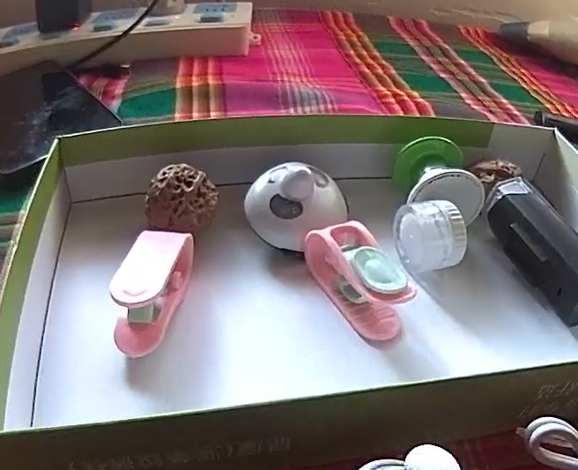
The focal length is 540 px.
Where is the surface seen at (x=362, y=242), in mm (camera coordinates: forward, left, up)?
(195, -26, -2)

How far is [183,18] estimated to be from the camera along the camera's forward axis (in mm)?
397

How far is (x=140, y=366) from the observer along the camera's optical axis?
0.557 feet

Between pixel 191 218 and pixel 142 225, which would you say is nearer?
pixel 191 218

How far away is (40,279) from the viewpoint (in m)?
0.186

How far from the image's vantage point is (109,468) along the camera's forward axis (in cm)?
12.5

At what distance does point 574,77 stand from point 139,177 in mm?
421

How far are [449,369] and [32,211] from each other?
159 millimetres

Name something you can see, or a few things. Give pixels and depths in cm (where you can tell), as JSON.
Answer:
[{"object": "walnut", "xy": [181, 196], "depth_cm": 20.5}, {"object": "clear jar", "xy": [433, 234]}, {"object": "cable", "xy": [572, 448]}, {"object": "shallow green-and-white box", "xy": [307, 435], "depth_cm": 13.1}, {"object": "grey dome gadget", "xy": [293, 203], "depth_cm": 21.2}]

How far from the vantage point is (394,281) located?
0.567 feet

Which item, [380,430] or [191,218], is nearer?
[380,430]

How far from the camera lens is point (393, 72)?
1.293 feet

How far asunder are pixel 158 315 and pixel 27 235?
56 millimetres

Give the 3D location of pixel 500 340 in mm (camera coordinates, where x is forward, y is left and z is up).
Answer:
(185, -77, -37)

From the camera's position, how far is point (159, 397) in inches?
6.33

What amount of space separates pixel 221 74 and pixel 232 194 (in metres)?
0.150

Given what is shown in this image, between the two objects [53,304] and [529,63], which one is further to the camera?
[529,63]

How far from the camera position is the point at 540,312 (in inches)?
7.78
